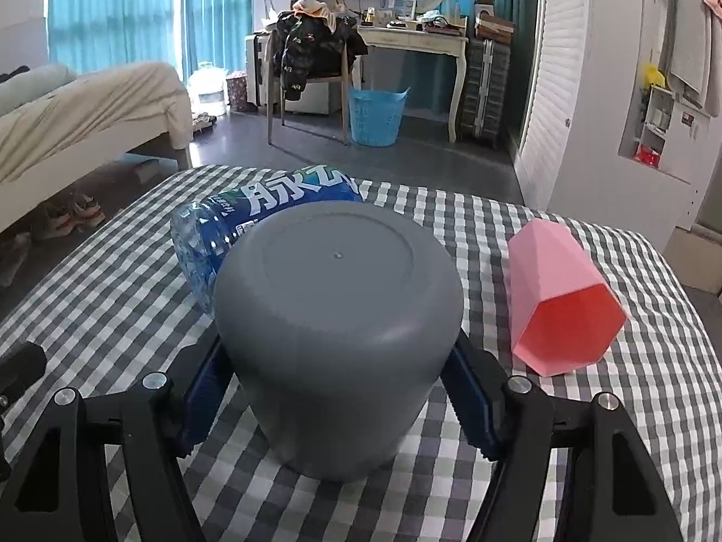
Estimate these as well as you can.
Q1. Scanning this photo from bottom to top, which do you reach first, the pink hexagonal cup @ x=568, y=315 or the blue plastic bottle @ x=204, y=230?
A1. the pink hexagonal cup

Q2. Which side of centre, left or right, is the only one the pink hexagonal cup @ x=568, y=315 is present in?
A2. right

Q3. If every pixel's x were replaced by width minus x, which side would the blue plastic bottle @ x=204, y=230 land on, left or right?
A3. right

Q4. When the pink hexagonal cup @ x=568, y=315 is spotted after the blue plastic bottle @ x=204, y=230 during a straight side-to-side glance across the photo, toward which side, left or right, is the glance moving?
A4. right

